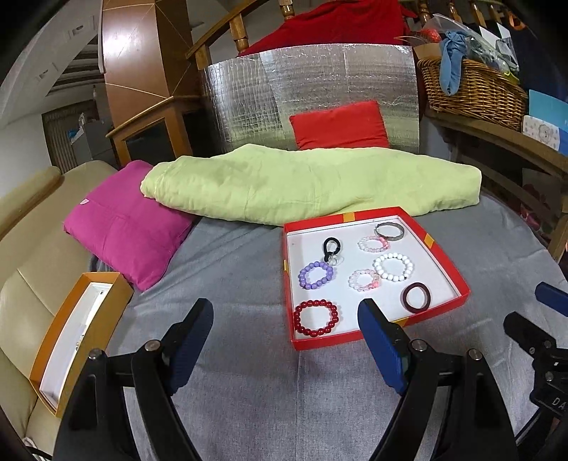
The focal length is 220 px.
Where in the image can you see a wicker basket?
(472, 88)

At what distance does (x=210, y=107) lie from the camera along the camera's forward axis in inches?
33.86

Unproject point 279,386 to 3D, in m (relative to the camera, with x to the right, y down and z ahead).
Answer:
(-0.004, 0.171, 0.219)

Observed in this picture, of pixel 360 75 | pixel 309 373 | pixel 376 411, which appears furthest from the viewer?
pixel 360 75

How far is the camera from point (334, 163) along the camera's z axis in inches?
21.75

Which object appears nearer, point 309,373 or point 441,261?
point 309,373

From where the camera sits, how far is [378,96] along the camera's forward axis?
2.484 feet

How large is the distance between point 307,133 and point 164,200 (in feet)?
2.234

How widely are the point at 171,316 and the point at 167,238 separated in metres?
0.221

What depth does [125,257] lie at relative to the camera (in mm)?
401

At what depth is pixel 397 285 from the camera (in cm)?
29.8

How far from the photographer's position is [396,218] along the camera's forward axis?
43.2 centimetres

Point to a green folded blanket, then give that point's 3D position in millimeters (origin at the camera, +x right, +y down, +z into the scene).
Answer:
(312,184), at (65, -129, 468)

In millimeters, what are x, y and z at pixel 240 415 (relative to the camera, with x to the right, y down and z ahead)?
(-51, 202, 192)

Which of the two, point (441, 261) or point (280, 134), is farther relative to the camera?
point (280, 134)

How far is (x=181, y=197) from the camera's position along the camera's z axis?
1.484 feet

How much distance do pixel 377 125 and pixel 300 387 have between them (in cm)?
96.4

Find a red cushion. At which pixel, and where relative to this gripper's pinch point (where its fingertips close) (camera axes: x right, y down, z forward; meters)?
(338, 124), offset (0.237, -0.544, 0.682)

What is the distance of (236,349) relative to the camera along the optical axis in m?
0.269

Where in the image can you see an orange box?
(76,336)

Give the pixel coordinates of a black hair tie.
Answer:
[332,245]

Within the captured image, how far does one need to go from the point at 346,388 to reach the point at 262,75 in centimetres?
109.0

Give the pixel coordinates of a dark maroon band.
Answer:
[416,297]
